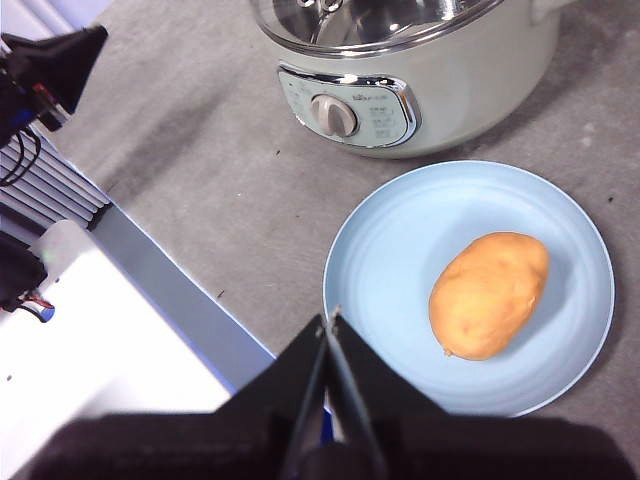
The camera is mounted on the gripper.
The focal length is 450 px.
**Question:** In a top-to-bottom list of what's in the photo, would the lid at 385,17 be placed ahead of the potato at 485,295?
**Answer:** yes

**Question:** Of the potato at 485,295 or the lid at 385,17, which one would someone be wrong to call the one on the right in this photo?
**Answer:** the lid

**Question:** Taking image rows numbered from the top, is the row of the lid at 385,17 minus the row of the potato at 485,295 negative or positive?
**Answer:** negative

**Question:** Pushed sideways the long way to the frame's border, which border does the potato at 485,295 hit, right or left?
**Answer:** left

